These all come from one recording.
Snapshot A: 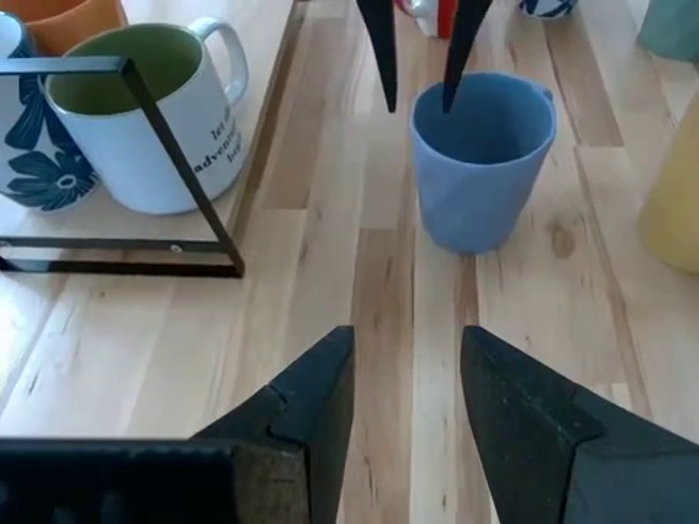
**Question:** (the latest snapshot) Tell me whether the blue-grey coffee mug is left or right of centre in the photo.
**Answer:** right

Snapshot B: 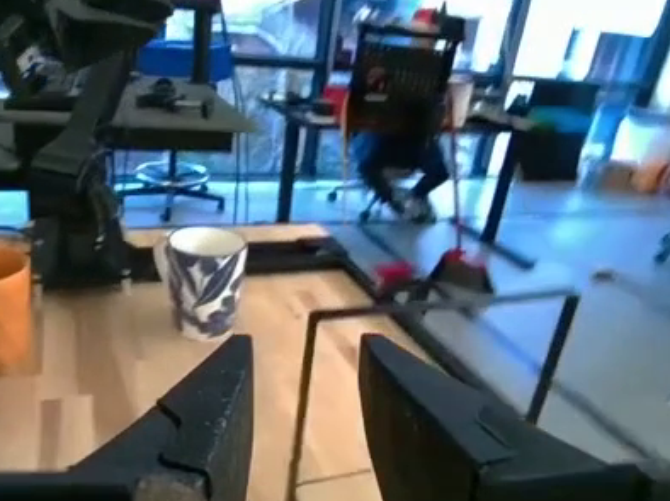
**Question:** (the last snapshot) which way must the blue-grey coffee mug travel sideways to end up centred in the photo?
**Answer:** right

